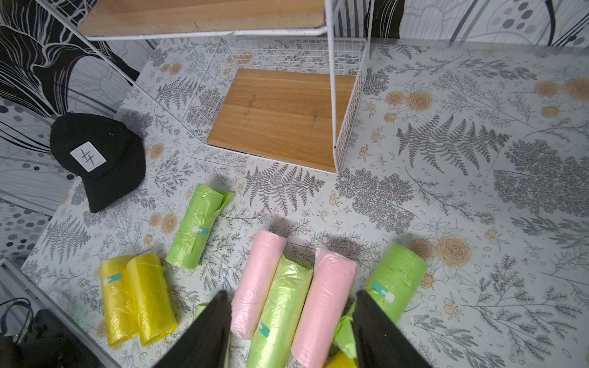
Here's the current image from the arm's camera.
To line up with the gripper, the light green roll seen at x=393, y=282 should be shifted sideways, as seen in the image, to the left.
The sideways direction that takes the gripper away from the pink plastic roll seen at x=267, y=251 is right.
